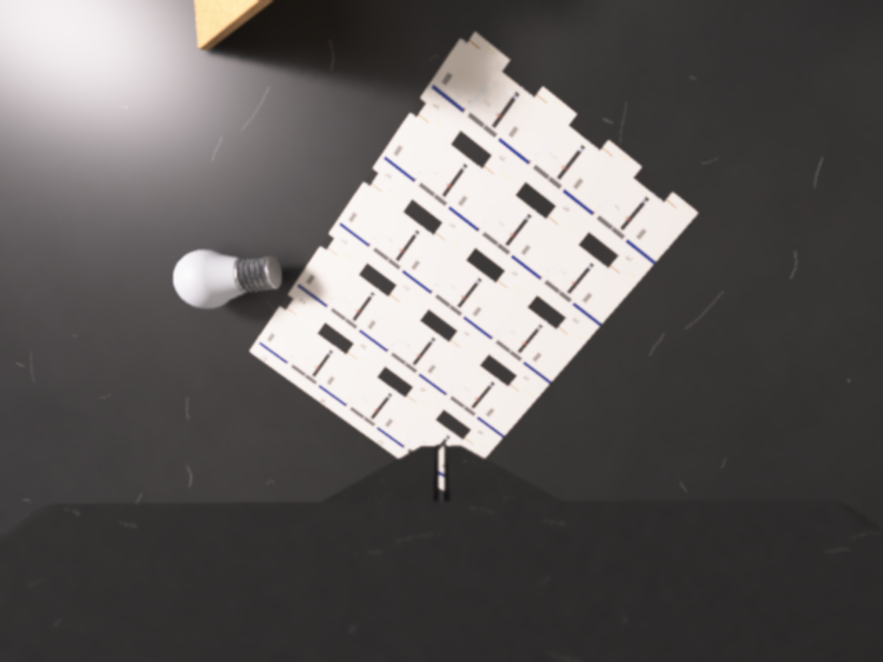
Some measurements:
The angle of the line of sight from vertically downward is 14°.
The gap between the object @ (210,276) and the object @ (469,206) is 0.6 inches.
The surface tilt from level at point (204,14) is 46°.
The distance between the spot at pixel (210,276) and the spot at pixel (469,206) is 7.7 inches.
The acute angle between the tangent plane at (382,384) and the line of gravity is 90°.
